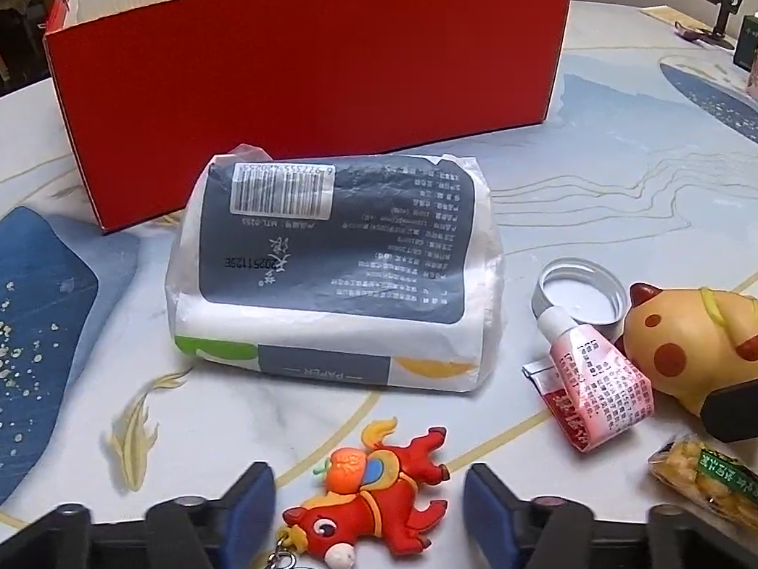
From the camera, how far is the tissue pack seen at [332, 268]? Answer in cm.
about 18.3 cm

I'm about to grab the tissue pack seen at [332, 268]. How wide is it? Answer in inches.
about 3.0 in

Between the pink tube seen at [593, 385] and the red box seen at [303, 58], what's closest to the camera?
the pink tube

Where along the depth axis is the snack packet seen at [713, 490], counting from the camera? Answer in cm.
about 15.1 cm

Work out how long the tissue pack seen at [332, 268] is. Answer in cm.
about 11.8 cm

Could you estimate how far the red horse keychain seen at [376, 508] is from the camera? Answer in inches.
about 5.9 in

